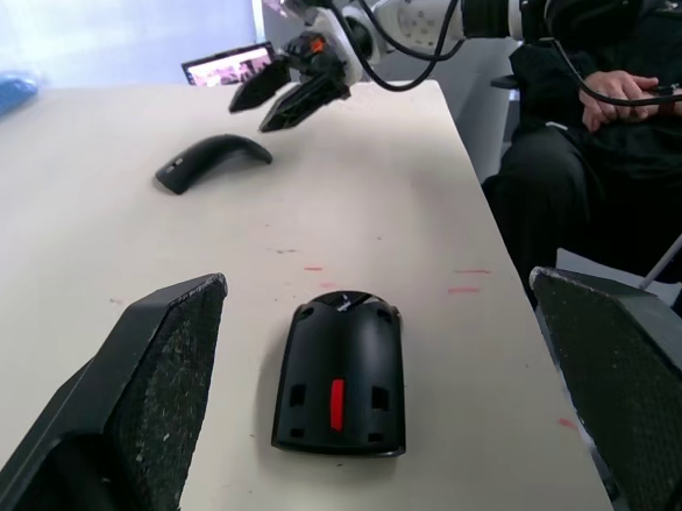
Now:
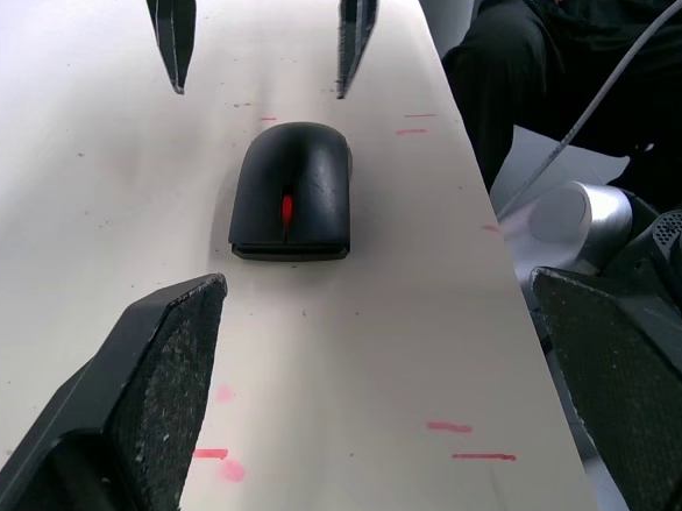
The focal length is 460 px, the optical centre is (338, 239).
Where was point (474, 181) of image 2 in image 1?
[541, 354]
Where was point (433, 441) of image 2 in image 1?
out of view
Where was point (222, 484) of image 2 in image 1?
out of view
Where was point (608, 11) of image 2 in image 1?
[644, 141]
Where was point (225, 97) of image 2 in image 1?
[269, 241]
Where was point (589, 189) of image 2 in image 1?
hidden
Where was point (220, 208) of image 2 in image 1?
[258, 377]
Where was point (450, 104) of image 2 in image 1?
[506, 257]
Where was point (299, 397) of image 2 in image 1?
out of view
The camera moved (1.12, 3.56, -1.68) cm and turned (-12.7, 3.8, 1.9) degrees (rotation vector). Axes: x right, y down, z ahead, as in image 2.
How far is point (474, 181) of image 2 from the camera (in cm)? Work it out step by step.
Same point in image 1: (541, 354)
Lens distortion: small
Corrected for the turn = (541, 354) rotated by (12.7, -3.8, -1.9) degrees = (502, 242)
Parallax in y = 242 − 181 = 61 px
Pixels from centre = 242 − 239 = 3 px
Depth = (focal length × move down − pixels from centre × move ahead) / parallax = (460 × 3.56 − 3 × (-1.68)) / 61 = (1637.6 − (-5.04)) / 61 = 1642.64 / 61 = 26.9 cm
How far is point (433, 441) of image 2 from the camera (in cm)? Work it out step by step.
Same point in image 1: out of view, so can't triangulate
Estimated depth ≈ 16.7 cm
